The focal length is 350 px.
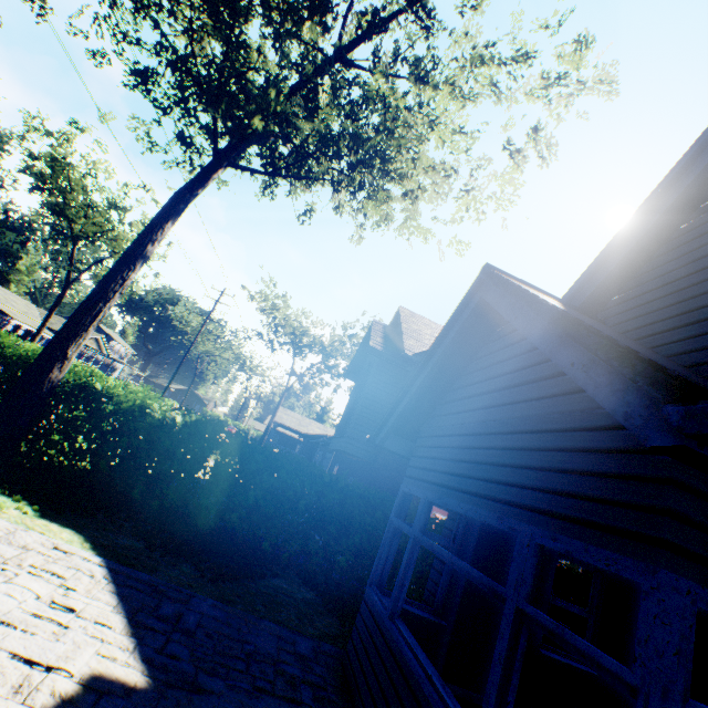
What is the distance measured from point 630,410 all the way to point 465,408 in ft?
9.81

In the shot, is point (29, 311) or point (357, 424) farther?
point (29, 311)

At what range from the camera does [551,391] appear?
10.5ft

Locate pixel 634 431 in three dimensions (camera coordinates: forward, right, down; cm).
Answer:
(168, 133, 37)

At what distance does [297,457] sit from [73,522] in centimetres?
467

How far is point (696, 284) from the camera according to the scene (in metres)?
3.62

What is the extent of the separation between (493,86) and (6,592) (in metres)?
14.7

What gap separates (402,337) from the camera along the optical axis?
1452 centimetres

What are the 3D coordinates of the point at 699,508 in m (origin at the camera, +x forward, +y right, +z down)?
(1.93, 1.88, 0.84)

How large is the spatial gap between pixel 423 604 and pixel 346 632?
1679 millimetres

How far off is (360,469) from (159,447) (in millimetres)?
7878

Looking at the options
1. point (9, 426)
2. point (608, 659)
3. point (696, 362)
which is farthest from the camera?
point (9, 426)

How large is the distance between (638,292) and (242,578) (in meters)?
7.54

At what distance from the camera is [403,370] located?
13539 millimetres

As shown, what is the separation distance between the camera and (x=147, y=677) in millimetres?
3330

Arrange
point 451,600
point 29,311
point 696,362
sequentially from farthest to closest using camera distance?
1. point 29,311
2. point 451,600
3. point 696,362

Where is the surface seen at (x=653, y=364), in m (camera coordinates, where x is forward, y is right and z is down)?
(1.63, 1.38, 0.05)

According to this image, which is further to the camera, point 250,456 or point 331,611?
point 250,456

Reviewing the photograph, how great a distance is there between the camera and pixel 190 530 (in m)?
7.50

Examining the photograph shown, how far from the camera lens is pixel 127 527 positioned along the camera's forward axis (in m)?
6.49

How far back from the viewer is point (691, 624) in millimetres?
1761

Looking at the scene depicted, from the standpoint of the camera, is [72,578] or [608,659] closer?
[608,659]

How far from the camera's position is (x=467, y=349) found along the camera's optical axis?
5070 millimetres
